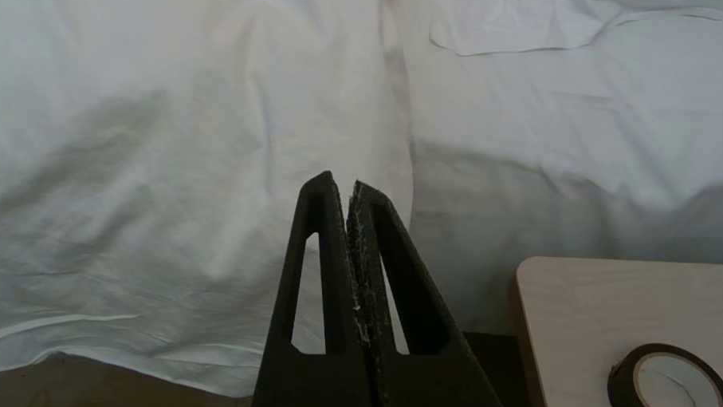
What is the distance between the camera and point (98, 197)? Reply in plain English. Answer: It's 27.5 cm away.
Could you estimate how far point (246, 289) is from the camera? Reply in plain English. Answer: Maybe 28.6 cm.
Let me know the depth of point (718, 391). Reply in plain English. Answer: Depth: 28.6 cm.
How far does the camera sit from point (40, 262)? Reply in plain English. Answer: The camera is 29.5 cm from point (40, 262).
So how far away from us is point (364, 160) in this picture? Reply in plain English. Answer: Somewhere near 27.0 cm.
What's the z-distance of point (210, 174) from the camera? Reply in plain English. Answer: Around 27.0 cm.
I'd like the distance from the camera to point (196, 5). Reply in plain English. Answer: 28.0 cm from the camera.
